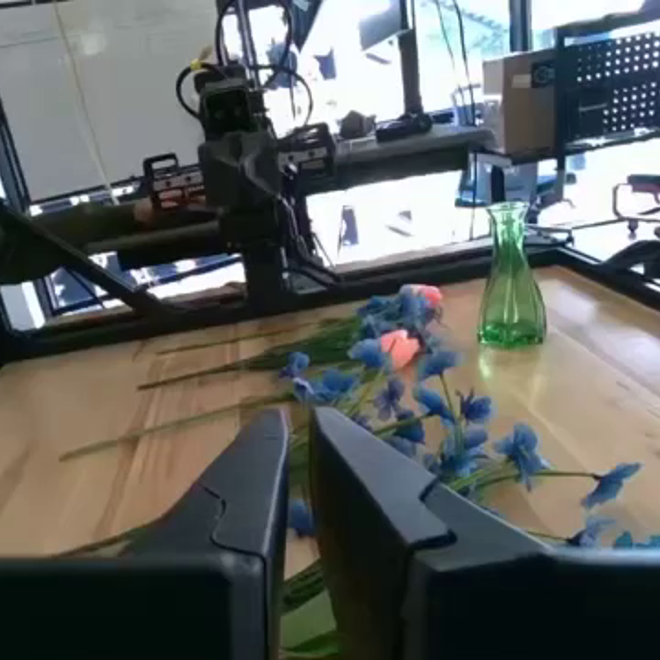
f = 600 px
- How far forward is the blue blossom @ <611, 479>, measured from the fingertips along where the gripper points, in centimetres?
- roughly 19.8 cm
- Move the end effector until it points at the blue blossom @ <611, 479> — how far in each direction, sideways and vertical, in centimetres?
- 19.9 cm to the right, 14.5 cm down
